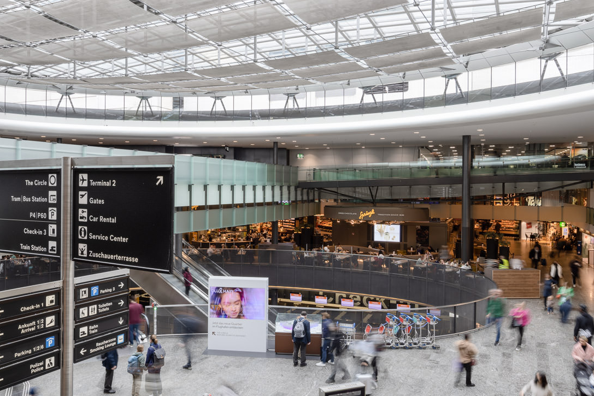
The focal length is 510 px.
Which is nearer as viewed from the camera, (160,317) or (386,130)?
(160,317)

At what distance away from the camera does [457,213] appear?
39515 mm

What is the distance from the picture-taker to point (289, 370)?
1264 centimetres

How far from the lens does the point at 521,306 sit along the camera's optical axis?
49.7 feet

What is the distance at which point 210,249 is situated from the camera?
28.6 metres

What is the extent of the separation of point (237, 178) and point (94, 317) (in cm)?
2093

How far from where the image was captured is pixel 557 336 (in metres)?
15.9

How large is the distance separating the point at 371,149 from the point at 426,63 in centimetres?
2128

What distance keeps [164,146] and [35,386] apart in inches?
1155

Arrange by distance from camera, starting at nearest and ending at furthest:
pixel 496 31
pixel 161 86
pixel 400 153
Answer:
pixel 496 31 → pixel 161 86 → pixel 400 153

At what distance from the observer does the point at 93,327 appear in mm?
6455

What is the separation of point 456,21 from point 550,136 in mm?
20396

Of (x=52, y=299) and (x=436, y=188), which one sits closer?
(x=52, y=299)

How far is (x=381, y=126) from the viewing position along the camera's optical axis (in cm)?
2950

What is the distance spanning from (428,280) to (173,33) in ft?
52.1

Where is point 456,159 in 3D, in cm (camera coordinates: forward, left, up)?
(3534, -1041, 243)

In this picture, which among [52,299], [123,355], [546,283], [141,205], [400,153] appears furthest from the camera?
[400,153]

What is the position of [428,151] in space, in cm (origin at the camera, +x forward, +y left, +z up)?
(4220, -1031, 353)

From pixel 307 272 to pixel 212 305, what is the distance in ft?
52.2

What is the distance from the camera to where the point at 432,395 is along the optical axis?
10.9m

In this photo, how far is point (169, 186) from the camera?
191 inches

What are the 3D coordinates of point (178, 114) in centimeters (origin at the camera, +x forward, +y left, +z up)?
(3179, 735, 504)

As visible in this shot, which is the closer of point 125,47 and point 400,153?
point 125,47
